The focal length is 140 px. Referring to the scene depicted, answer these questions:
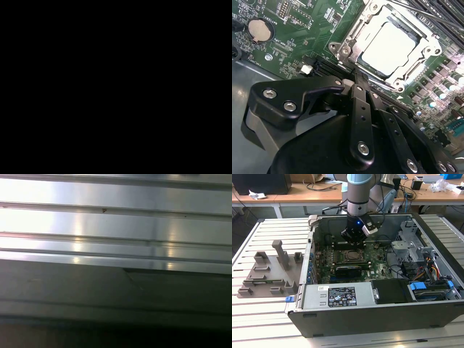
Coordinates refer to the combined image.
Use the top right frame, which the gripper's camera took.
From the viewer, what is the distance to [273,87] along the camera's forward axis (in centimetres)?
7.8

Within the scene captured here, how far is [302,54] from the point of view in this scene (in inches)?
6.00

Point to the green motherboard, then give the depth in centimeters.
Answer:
(315, 29), 14.0 centimeters

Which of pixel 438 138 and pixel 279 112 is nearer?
pixel 279 112

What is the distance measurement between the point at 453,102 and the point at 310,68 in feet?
0.608

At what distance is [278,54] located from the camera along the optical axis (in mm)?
152

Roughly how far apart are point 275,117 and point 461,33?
177 millimetres

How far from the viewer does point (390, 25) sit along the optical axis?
0.131m

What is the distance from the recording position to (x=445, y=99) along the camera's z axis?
18.3 cm

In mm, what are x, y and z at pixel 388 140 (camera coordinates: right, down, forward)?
(23, 31, 80)

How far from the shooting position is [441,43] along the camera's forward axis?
0.147 metres

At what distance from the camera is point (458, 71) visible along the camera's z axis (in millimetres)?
164

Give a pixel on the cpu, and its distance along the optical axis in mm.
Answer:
[388, 49], 142 mm

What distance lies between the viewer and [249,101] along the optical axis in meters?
0.070

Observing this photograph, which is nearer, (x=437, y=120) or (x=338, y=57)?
(x=338, y=57)

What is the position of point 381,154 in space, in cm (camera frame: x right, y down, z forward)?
(1.8, 3.6, 7.4)

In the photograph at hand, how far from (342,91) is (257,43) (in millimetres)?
101

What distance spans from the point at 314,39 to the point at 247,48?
0.072 metres

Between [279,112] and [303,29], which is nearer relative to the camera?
[279,112]
